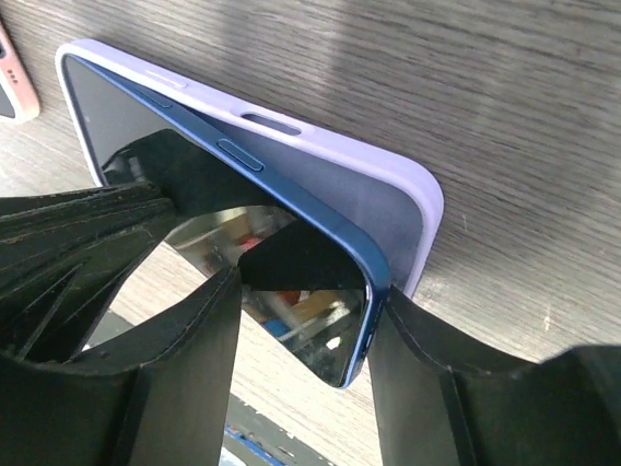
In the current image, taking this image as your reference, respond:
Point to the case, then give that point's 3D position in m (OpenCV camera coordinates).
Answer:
(330, 175), at (0.006, -0.016, 0.119)

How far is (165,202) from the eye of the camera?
0.149m

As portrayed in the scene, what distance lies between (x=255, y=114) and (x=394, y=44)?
45 millimetres

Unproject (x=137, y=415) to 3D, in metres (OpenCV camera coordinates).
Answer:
(-0.024, 0.025, 0.059)

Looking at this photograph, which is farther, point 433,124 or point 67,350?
point 67,350

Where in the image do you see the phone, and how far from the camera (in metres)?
(286,191), 0.118 metres

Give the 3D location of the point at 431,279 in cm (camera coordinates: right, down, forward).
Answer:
(3.9, 1.5, 13.8)

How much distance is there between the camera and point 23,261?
0.106 m

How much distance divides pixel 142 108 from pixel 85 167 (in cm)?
10.3

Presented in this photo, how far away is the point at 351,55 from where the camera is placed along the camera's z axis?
0.357 ft

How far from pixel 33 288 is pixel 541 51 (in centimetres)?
13.6

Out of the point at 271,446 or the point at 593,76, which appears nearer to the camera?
the point at 593,76

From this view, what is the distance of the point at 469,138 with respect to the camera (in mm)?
105

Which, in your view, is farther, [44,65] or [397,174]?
[44,65]

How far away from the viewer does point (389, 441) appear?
0.102m

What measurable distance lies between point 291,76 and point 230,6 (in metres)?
0.026

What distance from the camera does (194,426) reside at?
0.292 feet

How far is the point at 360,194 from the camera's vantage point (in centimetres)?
11.8

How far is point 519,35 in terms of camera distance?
0.087 m
